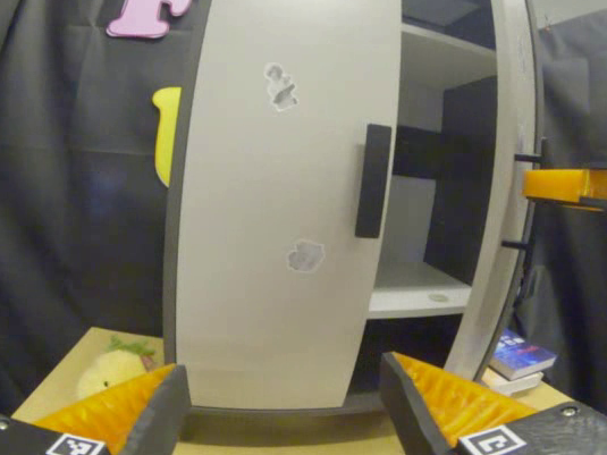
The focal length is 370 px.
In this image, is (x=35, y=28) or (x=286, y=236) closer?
(x=286, y=236)

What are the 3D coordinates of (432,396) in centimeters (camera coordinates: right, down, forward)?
(5.1, 7.7, 12.3)

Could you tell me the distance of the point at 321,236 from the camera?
467 millimetres

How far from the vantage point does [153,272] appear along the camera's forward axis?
0.943 meters

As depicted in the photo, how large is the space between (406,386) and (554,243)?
1178 millimetres

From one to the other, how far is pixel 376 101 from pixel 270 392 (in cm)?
50.0

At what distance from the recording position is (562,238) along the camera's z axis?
988mm

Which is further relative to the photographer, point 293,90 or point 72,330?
point 72,330

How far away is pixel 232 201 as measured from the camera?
1.443 feet

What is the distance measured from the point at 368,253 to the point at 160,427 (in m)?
0.396

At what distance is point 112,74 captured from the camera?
0.811m

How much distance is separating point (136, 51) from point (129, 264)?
68.2 cm

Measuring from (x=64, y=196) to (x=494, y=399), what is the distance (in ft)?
3.394

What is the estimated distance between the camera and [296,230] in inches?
18.15

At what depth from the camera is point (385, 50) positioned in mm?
431

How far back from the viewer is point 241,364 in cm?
48.7

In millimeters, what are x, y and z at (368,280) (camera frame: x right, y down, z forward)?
(89, 85, 491)

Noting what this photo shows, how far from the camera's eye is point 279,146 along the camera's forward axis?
1.431 feet

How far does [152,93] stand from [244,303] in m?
0.722

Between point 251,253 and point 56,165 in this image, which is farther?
point 56,165

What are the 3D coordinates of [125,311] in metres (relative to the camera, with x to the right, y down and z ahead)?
(-0.511, 0.295, 0.949)
